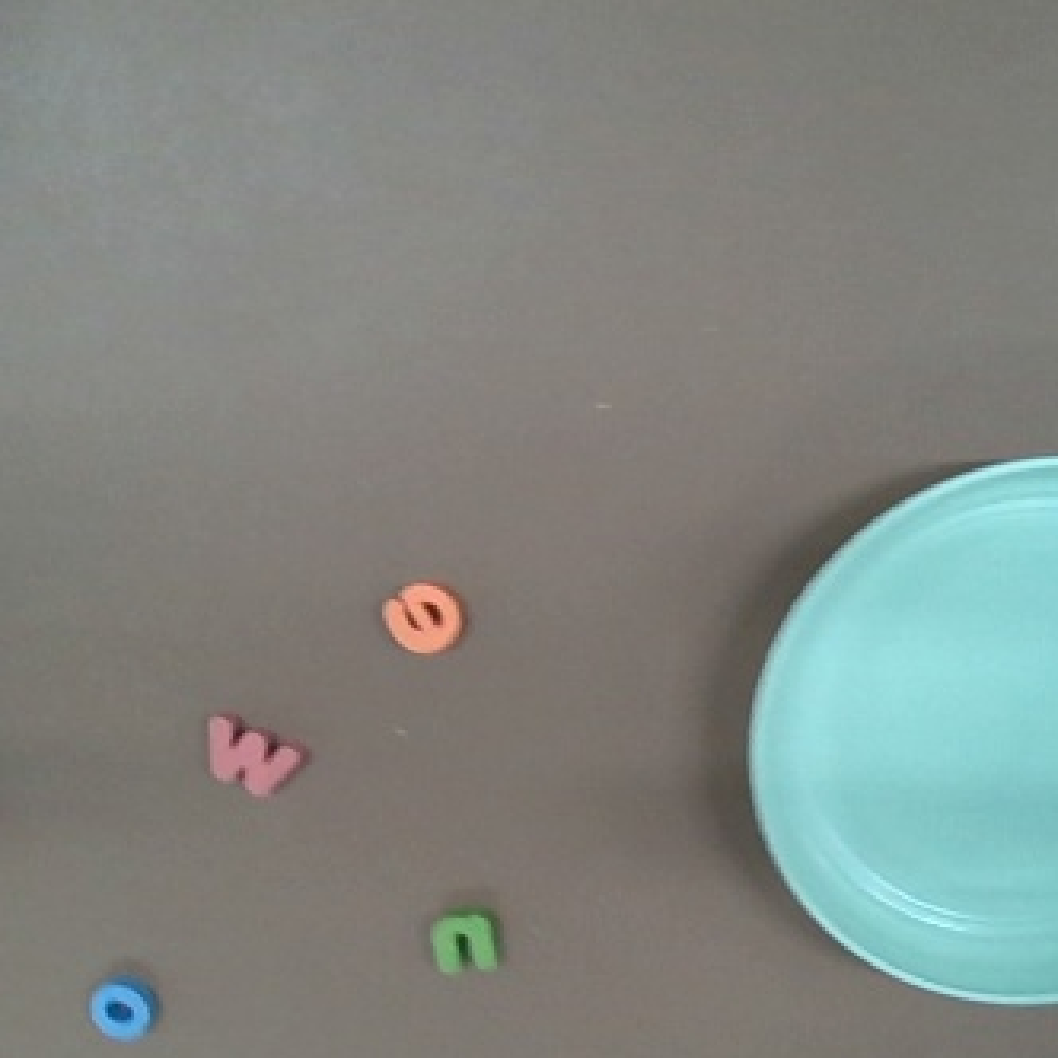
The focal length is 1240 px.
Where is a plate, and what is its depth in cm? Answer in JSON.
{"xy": [1050, 737], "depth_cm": 43.9}
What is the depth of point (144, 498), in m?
0.45
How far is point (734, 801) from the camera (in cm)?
46.3
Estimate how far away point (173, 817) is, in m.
0.48
